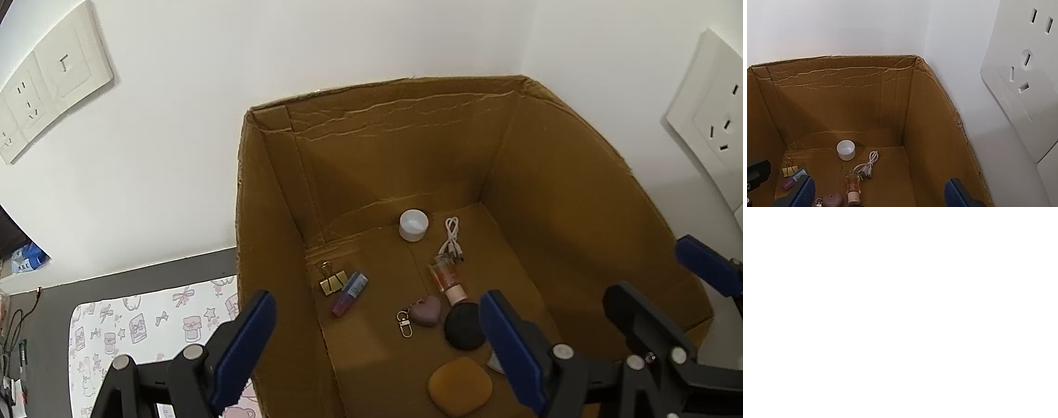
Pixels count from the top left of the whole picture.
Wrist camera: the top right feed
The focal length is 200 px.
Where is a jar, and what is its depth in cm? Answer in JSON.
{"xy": [846, 149], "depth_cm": 38.5}
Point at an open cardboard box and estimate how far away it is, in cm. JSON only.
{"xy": [942, 121], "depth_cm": 21.8}
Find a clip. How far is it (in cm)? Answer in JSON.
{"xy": [790, 170], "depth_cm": 36.3}
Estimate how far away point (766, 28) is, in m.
0.252
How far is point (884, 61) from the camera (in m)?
0.288
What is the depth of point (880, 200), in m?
0.338
